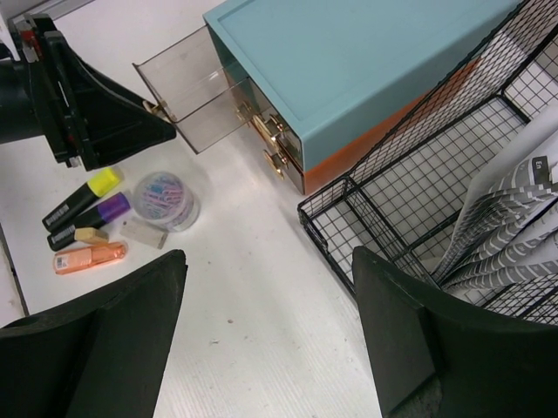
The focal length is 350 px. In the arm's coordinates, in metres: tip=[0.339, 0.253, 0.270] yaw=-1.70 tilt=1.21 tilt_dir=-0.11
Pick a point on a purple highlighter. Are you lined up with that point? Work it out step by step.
Purple highlighter: pixel (109, 209)
Going straight down, the gripper lands at: (290, 301)
Gap right in the image ~ -0.215 m
Gap up in the image ~ 0.109 m
Image right, in the arm's axes = (cos(yaw), sin(yaw)) = (cos(-1.70), sin(-1.70)) = (-0.129, -0.992)
Image up, in the arm's axes = (-sin(yaw), cos(yaw)) = (0.992, -0.129)
Move = gap right * image right + gap up * image up = -0.215 * (-0.129, -0.992) + 0.109 * (0.992, -0.129) = (0.136, 0.199) m
New position = tip + move = (0.339, 0.253) + (0.136, 0.199) = (0.475, 0.452) m
Length of the move = sqrt(0.136**2 + 0.199**2) = 0.241 m
Lined up (within 0.02 m)? 0.241 >= 0.02, so no
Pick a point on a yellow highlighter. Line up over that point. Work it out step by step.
Yellow highlighter: pixel (107, 178)
Going straight down, the gripper lands at: (290, 301)
Gap right in the image ~ -0.223 m
Gap up in the image ~ 0.149 m
Image right, in the arm's axes = (cos(yaw), sin(yaw)) = (cos(-1.70), sin(-1.70)) = (-0.129, -0.992)
Image up, in the arm's axes = (-sin(yaw), cos(yaw)) = (0.992, -0.129)
Move = gap right * image right + gap up * image up = -0.223 * (-0.129, -0.992) + 0.149 * (0.992, -0.129) = (0.177, 0.202) m
New position = tip + move = (0.339, 0.253) + (0.177, 0.202) = (0.516, 0.455) m
Length of the move = sqrt(0.177**2 + 0.202**2) = 0.269 m
Lined up before moving (within 0.02 m)? 0.269 >= 0.02, so no
